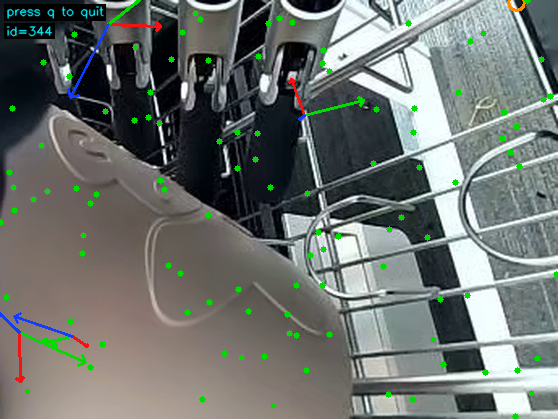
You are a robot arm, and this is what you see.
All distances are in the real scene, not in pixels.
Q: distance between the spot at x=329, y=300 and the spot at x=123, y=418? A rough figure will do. My estimate is 61 millimeters.
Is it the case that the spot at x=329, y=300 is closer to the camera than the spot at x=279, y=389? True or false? False
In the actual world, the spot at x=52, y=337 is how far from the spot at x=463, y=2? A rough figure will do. ~245 millimeters
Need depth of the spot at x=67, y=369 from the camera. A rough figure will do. It's 88 millimeters away.
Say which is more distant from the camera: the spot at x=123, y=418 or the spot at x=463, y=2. It's the spot at x=463, y=2.
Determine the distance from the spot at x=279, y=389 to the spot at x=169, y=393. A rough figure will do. Around 27 millimeters.
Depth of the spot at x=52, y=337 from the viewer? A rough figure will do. About 86 millimeters.
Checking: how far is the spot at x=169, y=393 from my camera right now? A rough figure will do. The depth is 102 millimeters.
